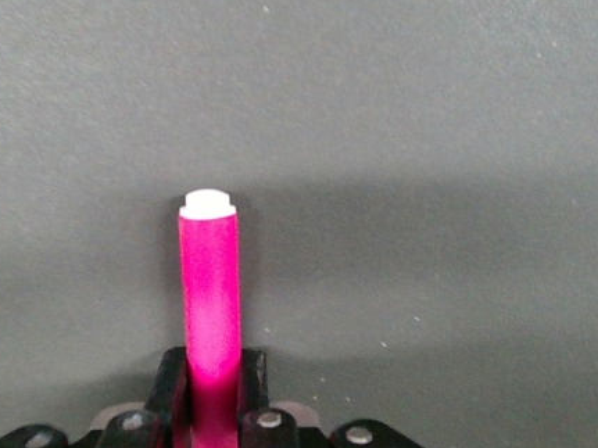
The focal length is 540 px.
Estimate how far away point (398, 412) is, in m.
0.17
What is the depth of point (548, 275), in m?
0.16
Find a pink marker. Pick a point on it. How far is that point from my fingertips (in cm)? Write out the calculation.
Where the fingertips would meet: pixel (216, 406), depth ~ 16.4 cm
Pink marker: pixel (212, 287), depth ~ 14.1 cm
Forward = object depth - fingertip depth = 14.1 - 16.4 = -2.3 cm
Right of the fingertips ~ 0.1 cm
Down from the fingertips ~ -4.0 cm
Total distance = sqrt(forward**2 + right**2 + down**2) = sqrt((-2.3)**2 + 0.1**2 + (-4.0)**2) = 4.6 cm
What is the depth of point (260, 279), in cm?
15.6
